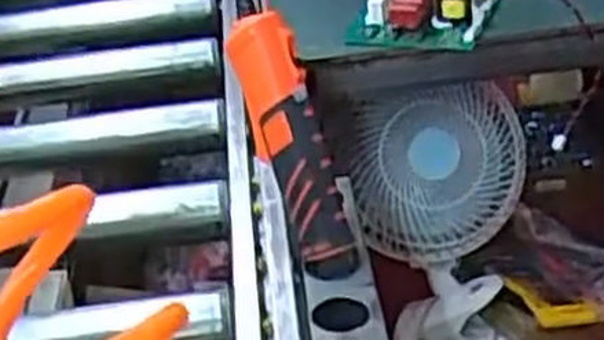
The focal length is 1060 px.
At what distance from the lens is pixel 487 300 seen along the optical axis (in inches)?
45.01

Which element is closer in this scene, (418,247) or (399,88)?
(399,88)

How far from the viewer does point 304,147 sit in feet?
2.426

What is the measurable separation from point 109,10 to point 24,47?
10.2 centimetres

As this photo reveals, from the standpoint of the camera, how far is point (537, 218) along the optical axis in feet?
3.919

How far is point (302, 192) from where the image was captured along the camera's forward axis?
73.7cm

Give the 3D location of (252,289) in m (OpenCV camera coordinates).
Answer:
(-0.034, 0.081, 0.721)

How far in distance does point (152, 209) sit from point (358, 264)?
17.5 centimetres

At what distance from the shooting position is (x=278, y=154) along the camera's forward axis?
0.743 meters

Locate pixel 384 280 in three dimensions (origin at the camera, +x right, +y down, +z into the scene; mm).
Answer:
(95, 127, 1228)

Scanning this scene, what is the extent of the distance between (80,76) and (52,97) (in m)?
0.040

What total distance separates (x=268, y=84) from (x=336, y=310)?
16.2cm

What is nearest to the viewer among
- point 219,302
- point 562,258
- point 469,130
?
point 219,302

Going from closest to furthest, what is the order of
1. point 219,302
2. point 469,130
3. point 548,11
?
1. point 219,302
2. point 548,11
3. point 469,130

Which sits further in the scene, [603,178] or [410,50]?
[603,178]

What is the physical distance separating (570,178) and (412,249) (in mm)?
388

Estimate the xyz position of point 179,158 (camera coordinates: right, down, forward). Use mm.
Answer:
(-112, -10, 973)

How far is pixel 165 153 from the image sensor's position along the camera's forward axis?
0.967 meters

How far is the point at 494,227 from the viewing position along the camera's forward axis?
111.5 centimetres

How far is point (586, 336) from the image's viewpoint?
1124 millimetres

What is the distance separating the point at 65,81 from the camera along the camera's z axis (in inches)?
41.66

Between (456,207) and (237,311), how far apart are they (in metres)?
0.421

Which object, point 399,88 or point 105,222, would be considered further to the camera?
point 399,88
